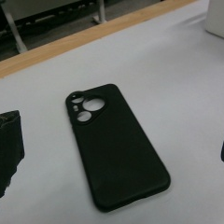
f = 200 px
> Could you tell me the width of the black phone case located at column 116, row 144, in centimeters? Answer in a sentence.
The physical width of the black phone case located at column 116, row 144 comes out to 7.4 centimeters.
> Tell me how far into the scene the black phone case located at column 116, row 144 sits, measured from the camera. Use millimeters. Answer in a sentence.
The range from the camera to the black phone case located at column 116, row 144 is 221 millimeters.
